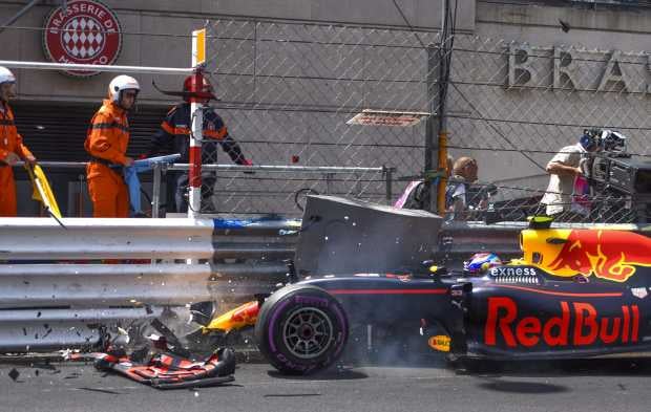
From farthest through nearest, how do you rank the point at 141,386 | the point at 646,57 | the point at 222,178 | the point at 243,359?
the point at 646,57 > the point at 222,178 > the point at 243,359 > the point at 141,386

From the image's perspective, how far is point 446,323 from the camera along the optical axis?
43.2 feet

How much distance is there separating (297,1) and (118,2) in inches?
110

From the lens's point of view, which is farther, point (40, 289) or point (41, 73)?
point (41, 73)

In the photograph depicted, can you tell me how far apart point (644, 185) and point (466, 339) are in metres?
3.68

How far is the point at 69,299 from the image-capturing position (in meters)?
14.0

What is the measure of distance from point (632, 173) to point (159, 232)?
400cm

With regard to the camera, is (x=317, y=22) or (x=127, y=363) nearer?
(x=127, y=363)

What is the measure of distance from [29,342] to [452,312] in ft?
9.35

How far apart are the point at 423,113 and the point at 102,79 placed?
47.6ft

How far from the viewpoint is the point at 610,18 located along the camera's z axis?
3278cm

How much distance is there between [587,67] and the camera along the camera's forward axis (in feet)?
93.1

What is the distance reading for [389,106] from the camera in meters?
17.7

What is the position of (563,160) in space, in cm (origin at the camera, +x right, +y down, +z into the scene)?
(209, -40, 1798)

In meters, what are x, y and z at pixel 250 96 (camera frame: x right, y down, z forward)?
(-0.65, -0.95, 17.80)

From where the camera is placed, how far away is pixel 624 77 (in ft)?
77.8

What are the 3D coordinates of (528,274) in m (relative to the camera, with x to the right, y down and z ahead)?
(1.32, 0.44, 13.26)

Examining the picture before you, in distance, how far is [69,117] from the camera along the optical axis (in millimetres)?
29828

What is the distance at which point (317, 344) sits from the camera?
1269 cm

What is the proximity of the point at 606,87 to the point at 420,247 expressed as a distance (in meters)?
12.9

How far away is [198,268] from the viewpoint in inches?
569

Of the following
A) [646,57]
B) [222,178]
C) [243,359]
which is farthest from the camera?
[646,57]

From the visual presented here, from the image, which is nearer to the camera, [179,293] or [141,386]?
[141,386]
